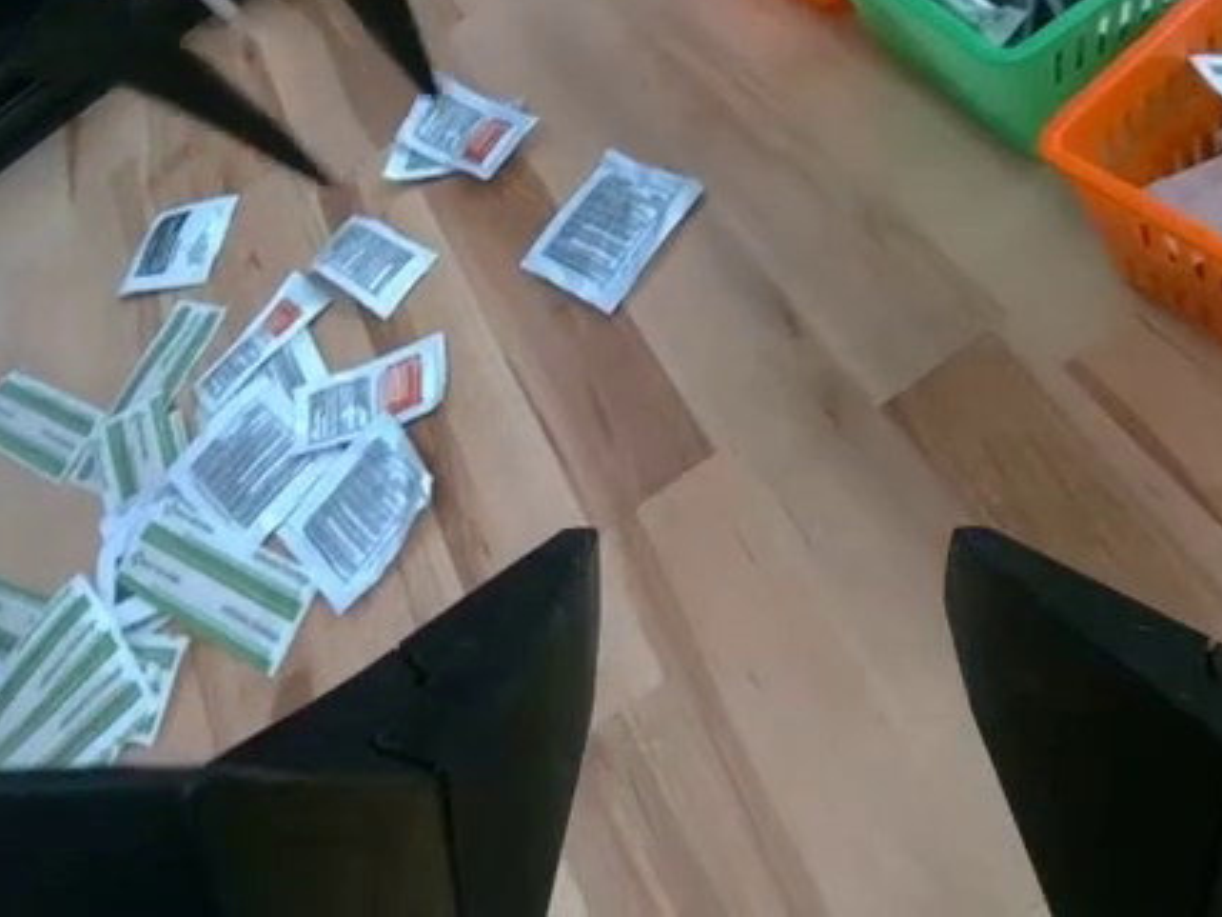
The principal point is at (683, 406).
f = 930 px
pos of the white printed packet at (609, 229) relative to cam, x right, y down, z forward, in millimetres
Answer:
[-31, -60, 326]
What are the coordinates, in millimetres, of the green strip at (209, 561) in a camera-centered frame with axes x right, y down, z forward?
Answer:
[-171, 56, 323]
